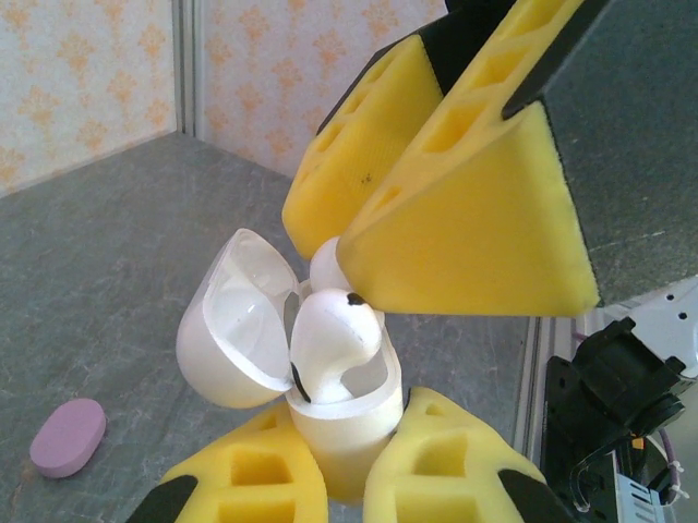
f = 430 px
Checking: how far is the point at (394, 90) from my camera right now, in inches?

4.4 in

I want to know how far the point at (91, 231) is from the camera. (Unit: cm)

55.9 cm

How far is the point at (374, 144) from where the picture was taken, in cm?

11.0 cm

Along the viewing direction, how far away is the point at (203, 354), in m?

0.067 m

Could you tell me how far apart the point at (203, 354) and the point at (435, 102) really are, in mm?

90 mm

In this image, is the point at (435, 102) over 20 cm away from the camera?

no

